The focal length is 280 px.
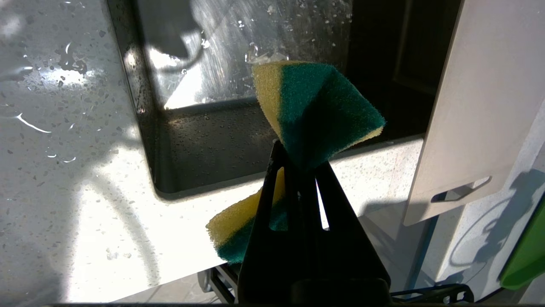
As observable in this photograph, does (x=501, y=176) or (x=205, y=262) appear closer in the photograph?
(x=205, y=262)

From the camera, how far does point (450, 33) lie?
314 millimetres

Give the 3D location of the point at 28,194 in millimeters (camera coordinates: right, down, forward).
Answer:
(-185, 28, 209)

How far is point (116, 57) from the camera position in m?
0.196

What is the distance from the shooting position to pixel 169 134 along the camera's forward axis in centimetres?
38.2

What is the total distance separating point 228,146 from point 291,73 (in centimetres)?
25.9

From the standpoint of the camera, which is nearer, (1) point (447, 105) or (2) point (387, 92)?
(1) point (447, 105)

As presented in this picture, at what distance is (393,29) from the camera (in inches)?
20.99

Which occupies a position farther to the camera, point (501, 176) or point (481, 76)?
point (501, 176)

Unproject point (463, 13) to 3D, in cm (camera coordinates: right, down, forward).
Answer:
(21.4, -16.1, 30.3)

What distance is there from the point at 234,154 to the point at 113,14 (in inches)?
7.35

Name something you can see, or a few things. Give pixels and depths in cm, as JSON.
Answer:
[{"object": "sponge", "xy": [316, 107], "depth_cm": 10.6}]

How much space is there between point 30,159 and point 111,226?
0.081 metres

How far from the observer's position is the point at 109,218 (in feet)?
0.785

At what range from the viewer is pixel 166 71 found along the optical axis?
406 millimetres

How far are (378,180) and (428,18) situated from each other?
0.332m

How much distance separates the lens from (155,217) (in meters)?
0.256

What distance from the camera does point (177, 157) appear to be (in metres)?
0.332
